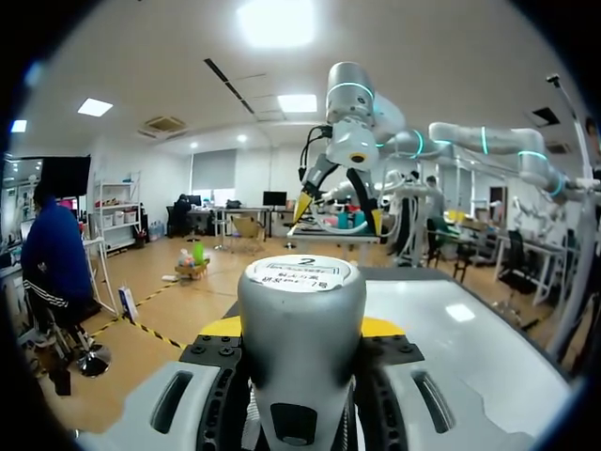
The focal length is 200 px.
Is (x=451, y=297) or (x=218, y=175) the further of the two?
(x=218, y=175)

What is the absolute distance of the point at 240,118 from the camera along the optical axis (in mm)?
3319

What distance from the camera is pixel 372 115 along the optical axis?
0.32 meters

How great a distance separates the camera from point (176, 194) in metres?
4.69

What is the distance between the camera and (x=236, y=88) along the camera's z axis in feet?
7.12

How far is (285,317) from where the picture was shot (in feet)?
0.20

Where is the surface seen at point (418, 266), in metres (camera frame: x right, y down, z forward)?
(1.331, 0.398, 2.055)

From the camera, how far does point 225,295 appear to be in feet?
6.45

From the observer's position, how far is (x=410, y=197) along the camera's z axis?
201.7 centimetres

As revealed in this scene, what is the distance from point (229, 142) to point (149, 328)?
456.8 cm

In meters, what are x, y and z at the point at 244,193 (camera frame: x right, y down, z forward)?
(-1.643, -1.070, 5.145)

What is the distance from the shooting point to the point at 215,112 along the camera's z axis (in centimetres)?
283.2

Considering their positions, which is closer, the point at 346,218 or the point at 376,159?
the point at 376,159

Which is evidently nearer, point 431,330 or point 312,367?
point 312,367

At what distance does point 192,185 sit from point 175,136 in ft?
5.66

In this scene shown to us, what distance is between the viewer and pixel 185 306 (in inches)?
63.02

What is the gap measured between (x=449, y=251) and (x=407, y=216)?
1997 mm

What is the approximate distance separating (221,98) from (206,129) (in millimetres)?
1492

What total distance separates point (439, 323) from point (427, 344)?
8.7 cm

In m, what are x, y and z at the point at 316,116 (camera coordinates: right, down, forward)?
(0.221, -2.227, 3.334)

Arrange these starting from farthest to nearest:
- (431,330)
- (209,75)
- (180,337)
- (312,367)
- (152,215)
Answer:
1. (152,215)
2. (209,75)
3. (180,337)
4. (431,330)
5. (312,367)

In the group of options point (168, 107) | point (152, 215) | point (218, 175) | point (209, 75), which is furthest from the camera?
point (218, 175)
